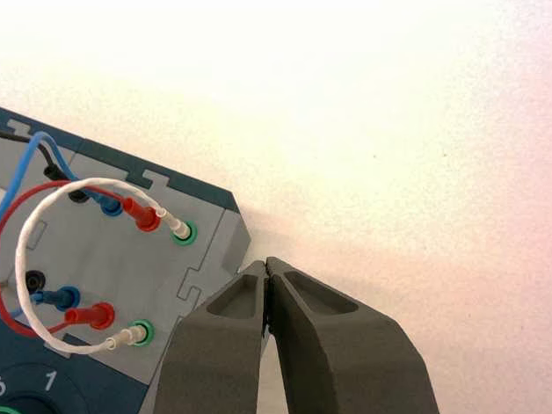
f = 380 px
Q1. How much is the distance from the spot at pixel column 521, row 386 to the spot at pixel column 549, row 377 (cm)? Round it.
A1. about 2 centimeters

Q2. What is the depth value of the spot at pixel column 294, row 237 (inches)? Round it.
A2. about 11 inches

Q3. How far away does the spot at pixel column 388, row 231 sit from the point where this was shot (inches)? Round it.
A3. about 11 inches

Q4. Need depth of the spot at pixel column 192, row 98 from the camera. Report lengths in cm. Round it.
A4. about 32 centimeters

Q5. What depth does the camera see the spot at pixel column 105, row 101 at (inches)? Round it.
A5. about 13 inches

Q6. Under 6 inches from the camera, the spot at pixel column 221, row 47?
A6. nope

